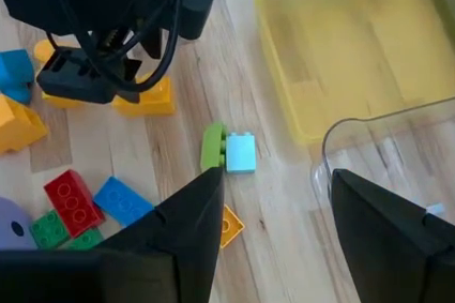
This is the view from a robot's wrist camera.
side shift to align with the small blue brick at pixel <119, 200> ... Left: 5.8 inches.
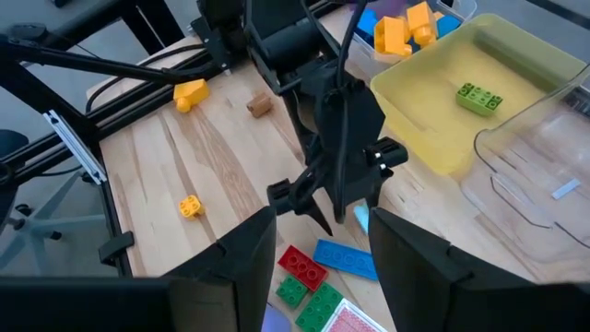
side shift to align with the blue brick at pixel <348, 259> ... Right: 2.4 inches.
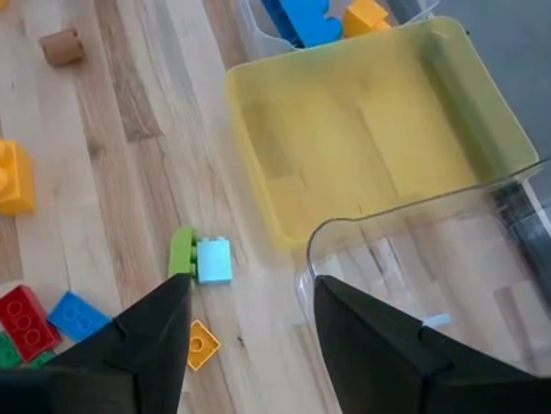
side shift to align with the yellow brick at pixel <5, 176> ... Left: 8.3 inches.
